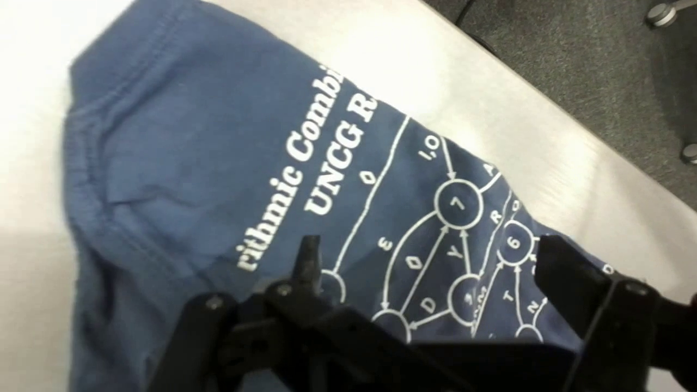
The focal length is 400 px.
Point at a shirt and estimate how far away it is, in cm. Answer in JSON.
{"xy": [201, 141], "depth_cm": 18.7}
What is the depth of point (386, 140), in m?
0.22
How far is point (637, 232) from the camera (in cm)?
30.2
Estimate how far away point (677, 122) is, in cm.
139.4
